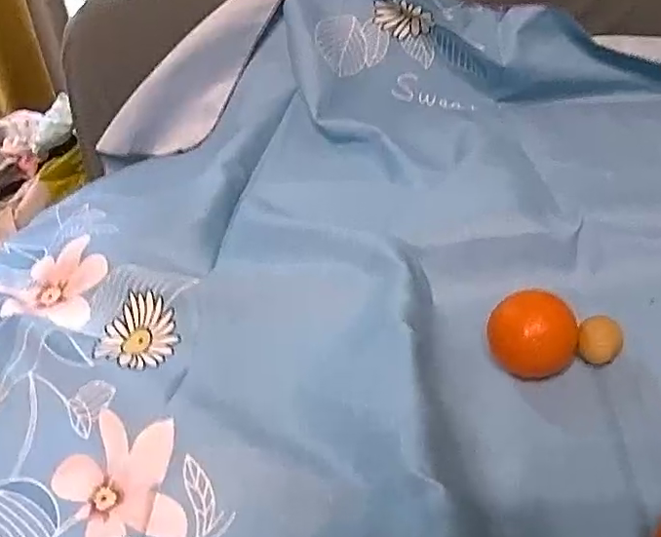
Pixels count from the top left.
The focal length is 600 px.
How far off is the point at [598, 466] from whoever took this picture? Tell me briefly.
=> Somewhere near 237 mm.
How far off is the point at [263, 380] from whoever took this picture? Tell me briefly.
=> Somewhere near 310 mm.
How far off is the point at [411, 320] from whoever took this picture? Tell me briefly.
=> Somewhere near 293 mm.
